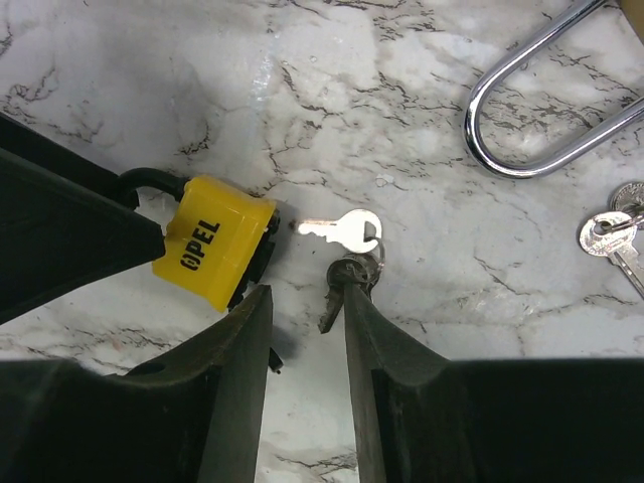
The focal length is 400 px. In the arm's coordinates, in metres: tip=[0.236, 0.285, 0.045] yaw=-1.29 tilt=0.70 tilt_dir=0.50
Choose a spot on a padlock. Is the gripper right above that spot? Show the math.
Padlock: at (219, 247)
Where the gripper would land: (323, 273)
Error right in the picture ≈ -0.034 m
Error up in the picture ≈ 0.018 m
Picture right, in the arm's axes = (cos(yaw), sin(yaw)) = (cos(-1.29), sin(-1.29)) = (0.277, -0.961)
Picture up, in the arm's axes = (-sin(yaw), cos(yaw)) = (0.961, 0.277)
Move = error right × picture right + error up × picture up = -0.034 × (0.277, -0.961) + 0.018 × (0.961, 0.277) = (0.008, 0.038) m
New position = tip + move = (0.236, 0.285) + (0.008, 0.038) = (0.244, 0.323) m
Distance to move = √(0.008² + 0.038²) = 0.039 m
Lined up (within 0.02 m)? 0.039 ≥ 0.02, so no
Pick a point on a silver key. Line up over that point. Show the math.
Silver key: at (347, 230)
Where the gripper would land: (323, 273)
Error right in the picture ≈ 0.011 m
Error up in the picture ≈ 0.020 m
Picture right, in the arm's axes = (cos(yaw), sin(yaw)) = (cos(-1.29), sin(-1.29)) = (0.277, -0.961)
Picture up, in the arm's axes = (-sin(yaw), cos(yaw)) = (0.961, 0.277)
Move = error right × picture right + error up × picture up = 0.011 × (0.277, -0.961) + 0.020 × (0.961, 0.277) = (0.022, -0.005) m
New position = tip + move = (0.236, 0.285) + (0.022, -0.005) = (0.258, 0.280) m
Distance to move = √(0.022² + (-0.005)²) = 0.023 m
Lined up before the move (within 0.02 m)? 0.023 ≥ 0.02, so no
